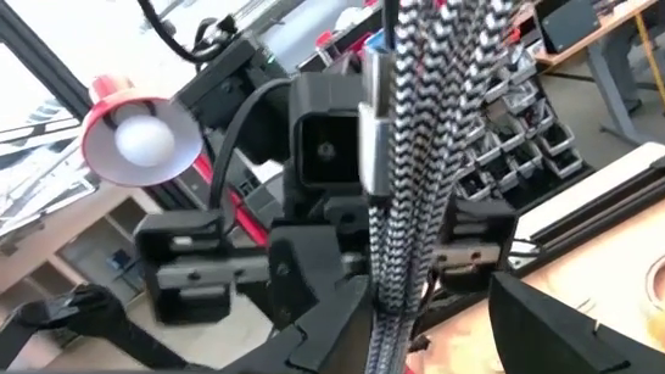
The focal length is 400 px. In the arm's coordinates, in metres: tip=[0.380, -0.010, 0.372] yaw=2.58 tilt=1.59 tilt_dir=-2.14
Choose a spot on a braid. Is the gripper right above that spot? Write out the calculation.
Braid: pixel (413, 158)
Going straight down, the gripper lands: below the image
Offset right in the image ≈ 0.018 m
Offset up in the image ≈ -0.014 m (measured parallel to the ground, though from here the point appears above the landing spot)
Image right, in the arm's axes = (cos(yaw), sin(yaw)) = (cos(2.58), sin(2.58)) = (-0.846, 0.533)
Image up, in the arm's axes = (-sin(yaw), cos(yaw)) = (-0.533, -0.846)
Move = offset right · image right + offset up · image up = 0.018 · (-0.846, 0.533) + (-0.014) · (-0.533, -0.846) = (-0.008, 0.021) m
Target = tip + move = (0.380, -0.010) + (-0.008, 0.021) = (0.372, 0.011) m
Distance to move = √((-0.008)² + 0.021²) = 0.022 m
Lined up (within 0.02 m)? 0.022 ≥ 0.02, so no
